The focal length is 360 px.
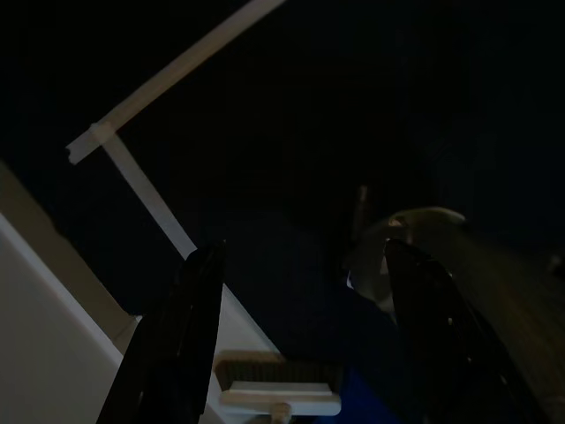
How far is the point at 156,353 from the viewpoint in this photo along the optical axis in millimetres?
66

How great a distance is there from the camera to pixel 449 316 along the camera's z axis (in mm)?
75

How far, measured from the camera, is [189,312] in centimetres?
7.3

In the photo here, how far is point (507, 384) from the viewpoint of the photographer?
0.06 m

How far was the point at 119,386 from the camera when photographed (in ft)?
0.20

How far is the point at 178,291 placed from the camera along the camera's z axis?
7.8cm

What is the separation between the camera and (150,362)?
0.06 m

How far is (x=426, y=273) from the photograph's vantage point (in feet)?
0.28
